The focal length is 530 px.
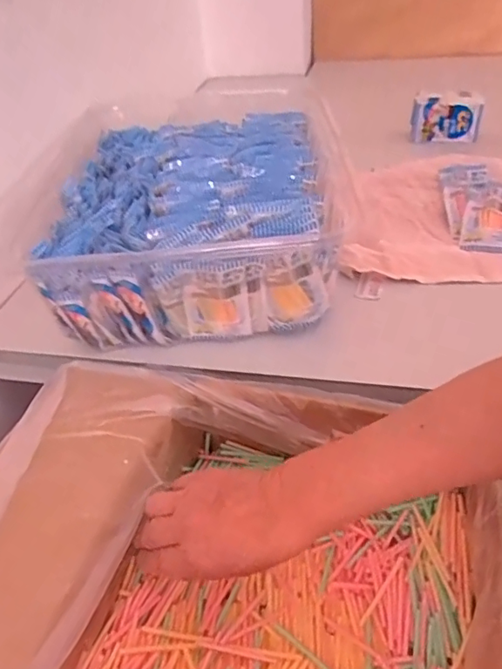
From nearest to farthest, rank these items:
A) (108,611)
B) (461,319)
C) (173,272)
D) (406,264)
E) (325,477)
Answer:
(325,477)
(108,611)
(173,272)
(461,319)
(406,264)

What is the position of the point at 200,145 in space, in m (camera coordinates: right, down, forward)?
(-0.068, -0.257, 0.719)

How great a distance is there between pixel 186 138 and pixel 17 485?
53.3cm

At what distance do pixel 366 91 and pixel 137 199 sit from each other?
95.7 cm

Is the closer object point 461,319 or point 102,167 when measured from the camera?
point 461,319

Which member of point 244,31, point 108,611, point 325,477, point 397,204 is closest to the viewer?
point 325,477

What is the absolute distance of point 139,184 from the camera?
0.63 meters

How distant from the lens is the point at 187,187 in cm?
63.1

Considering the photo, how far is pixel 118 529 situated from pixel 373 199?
0.52 m

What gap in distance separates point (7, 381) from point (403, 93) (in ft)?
3.64

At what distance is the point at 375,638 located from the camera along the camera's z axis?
0.40 meters

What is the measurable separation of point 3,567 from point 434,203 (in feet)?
2.05

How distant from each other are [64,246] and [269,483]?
327mm

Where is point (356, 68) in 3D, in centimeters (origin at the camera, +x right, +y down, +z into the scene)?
(26.3, -66.1, 131.2)

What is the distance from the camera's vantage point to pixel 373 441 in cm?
35.3

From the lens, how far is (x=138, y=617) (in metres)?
0.41

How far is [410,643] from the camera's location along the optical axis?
0.39 meters

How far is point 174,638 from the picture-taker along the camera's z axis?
401mm

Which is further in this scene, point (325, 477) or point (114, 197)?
point (114, 197)

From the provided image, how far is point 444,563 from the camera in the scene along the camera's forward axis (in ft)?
1.35

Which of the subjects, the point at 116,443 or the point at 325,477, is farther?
the point at 116,443

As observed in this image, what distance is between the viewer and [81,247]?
53.6 cm

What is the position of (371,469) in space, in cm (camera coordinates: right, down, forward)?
(8.0, 9.0, 35.2)
